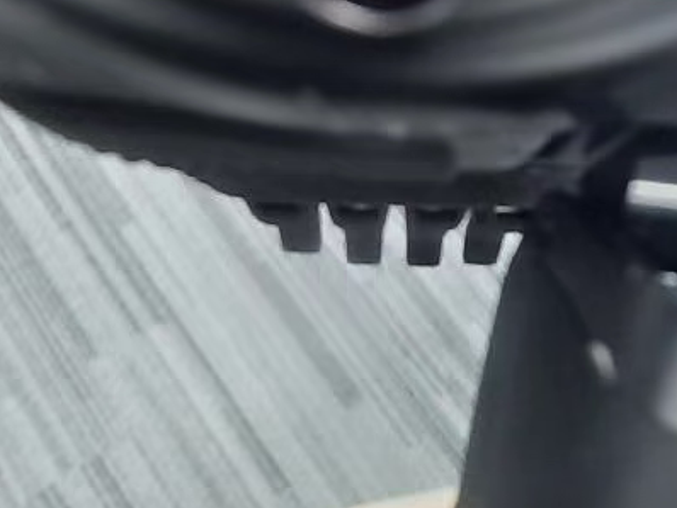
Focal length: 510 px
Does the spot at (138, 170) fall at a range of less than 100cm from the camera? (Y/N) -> Y
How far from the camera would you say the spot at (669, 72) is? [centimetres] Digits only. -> 4.5
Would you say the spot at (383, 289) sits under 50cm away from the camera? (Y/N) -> N
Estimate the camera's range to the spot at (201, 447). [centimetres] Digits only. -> 57.5
